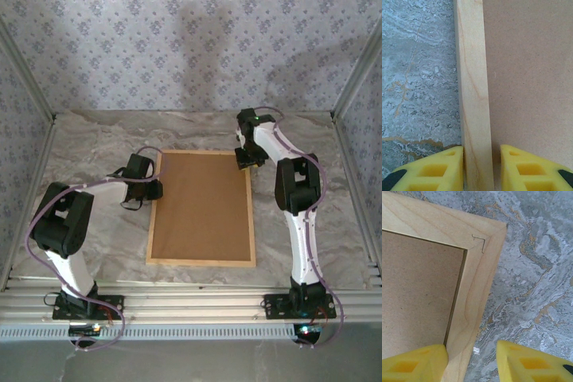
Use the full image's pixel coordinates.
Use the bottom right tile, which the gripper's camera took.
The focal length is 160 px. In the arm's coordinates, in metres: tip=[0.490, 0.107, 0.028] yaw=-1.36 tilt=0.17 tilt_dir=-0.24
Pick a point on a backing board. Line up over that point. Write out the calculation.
Backing board: at (389, 284)
Where the gripper would land: (468, 344)
Error right in the picture ≈ -0.043 m
Error up in the picture ≈ 0.038 m
Picture right, in the arm's axes = (cos(yaw), sin(yaw)) = (cos(-1.36), sin(-1.36)) = (0.209, -0.978)
Picture up, in the arm's axes = (-sin(yaw), cos(yaw)) = (0.978, 0.209)
Move = error right × picture right + error up × picture up = -0.043 × (0.209, -0.978) + 0.038 × (0.978, 0.209) = (0.028, 0.050) m
Goal = tip + move = (0.490, 0.107) + (0.028, 0.050) = (0.518, 0.157) m
Distance to move = √(0.028² + 0.050²) = 0.057 m
Lined up already (within 0.02 m)? 0.057 ≥ 0.02, so no
